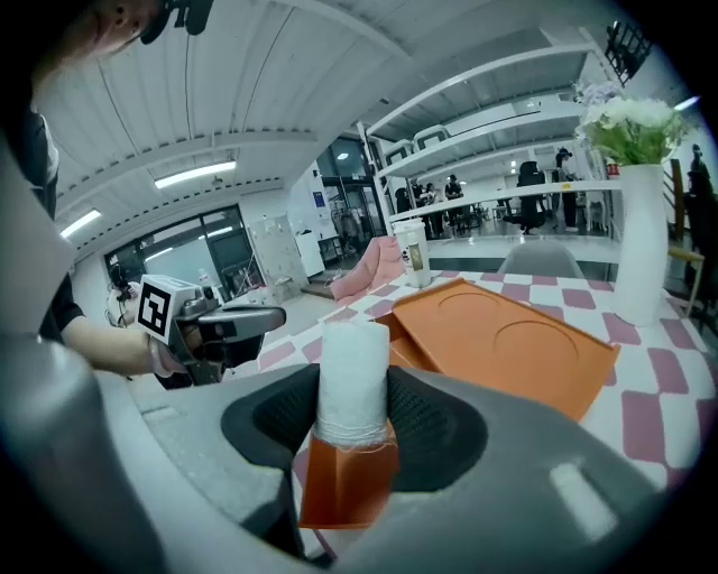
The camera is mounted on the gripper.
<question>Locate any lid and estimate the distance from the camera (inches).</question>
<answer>(506, 342), 5 in</answer>
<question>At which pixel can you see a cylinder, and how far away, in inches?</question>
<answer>(353, 376), 3 in</answer>
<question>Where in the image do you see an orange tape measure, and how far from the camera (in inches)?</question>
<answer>The camera can't see the orange tape measure from here.</answer>
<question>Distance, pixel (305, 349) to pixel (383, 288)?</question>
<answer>13 in</answer>
